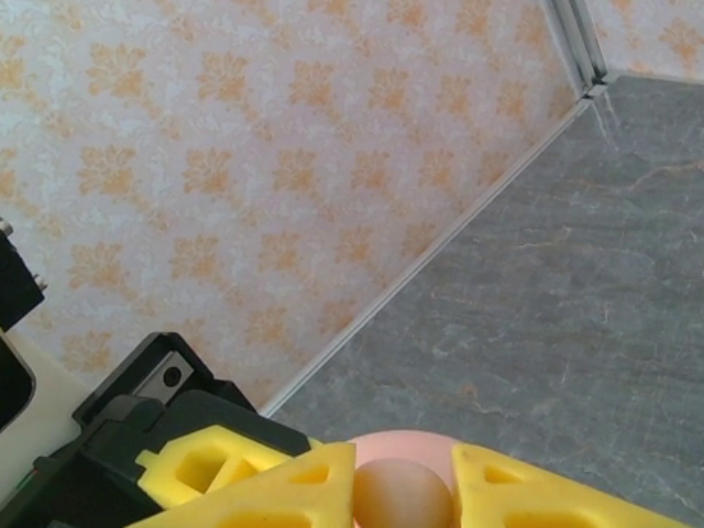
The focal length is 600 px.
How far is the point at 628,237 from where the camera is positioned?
541mm

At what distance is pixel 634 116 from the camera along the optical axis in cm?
65.1

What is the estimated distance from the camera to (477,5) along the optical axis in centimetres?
69.2

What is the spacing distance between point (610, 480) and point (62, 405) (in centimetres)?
37.3

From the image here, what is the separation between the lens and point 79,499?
150 millimetres

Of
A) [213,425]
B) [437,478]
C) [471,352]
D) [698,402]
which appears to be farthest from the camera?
[471,352]

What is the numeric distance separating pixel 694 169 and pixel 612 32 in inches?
10.38

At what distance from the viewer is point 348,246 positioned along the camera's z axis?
2.394 ft

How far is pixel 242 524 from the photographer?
0.073m

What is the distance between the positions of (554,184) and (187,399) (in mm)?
579

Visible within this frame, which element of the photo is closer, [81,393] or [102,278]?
[81,393]

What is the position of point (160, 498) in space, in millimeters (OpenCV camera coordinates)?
(-42, 52, 136)

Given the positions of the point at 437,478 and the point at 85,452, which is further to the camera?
the point at 85,452

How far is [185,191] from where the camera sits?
62.2cm

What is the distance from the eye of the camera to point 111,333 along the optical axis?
63.8 cm

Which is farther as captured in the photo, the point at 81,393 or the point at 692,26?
the point at 692,26

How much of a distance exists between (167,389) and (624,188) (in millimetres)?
537

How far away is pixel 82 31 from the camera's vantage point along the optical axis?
0.533m

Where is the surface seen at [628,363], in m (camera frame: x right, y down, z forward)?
(0.221, 0.080, 0.456)

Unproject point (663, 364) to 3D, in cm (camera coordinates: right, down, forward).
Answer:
(24.1, 7.8, 43.8)

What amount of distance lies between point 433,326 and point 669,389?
0.241 m

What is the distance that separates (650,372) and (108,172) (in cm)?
51.2

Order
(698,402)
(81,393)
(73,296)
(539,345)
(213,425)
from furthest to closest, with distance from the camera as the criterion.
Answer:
(73,296) → (539,345) → (698,402) → (81,393) → (213,425)
